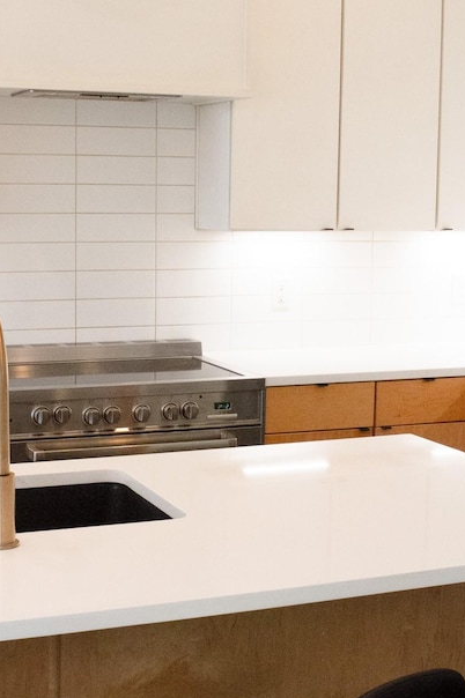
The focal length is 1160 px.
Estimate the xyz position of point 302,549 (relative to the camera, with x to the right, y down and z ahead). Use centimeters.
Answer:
(12, 36, 209)

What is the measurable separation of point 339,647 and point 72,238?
2484mm

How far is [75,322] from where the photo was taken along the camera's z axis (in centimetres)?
445

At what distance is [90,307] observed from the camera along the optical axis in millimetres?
4470

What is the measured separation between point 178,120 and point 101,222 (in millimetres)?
513

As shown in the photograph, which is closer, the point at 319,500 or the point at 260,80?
the point at 319,500

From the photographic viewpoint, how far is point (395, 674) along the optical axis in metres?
2.35

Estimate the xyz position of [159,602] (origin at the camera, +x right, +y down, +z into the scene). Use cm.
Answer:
(-11, 39, 179)

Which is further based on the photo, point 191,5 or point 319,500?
point 191,5

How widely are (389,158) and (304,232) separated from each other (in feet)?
1.61

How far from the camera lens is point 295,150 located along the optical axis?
4327mm

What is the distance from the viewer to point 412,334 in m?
5.06

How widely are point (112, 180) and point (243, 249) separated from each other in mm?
608

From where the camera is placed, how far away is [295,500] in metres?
2.42

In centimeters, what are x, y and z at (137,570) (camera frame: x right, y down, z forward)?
(-16, 37, 193)

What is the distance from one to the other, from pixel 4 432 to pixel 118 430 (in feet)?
6.61

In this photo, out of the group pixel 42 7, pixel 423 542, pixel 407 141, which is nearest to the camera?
pixel 423 542

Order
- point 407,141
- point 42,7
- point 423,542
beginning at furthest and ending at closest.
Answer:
point 407,141 → point 42,7 → point 423,542

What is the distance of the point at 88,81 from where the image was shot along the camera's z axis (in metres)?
3.88

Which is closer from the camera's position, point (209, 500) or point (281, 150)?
point (209, 500)

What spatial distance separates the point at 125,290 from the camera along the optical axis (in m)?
4.52

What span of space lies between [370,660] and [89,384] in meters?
1.83

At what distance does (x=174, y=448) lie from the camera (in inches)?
157
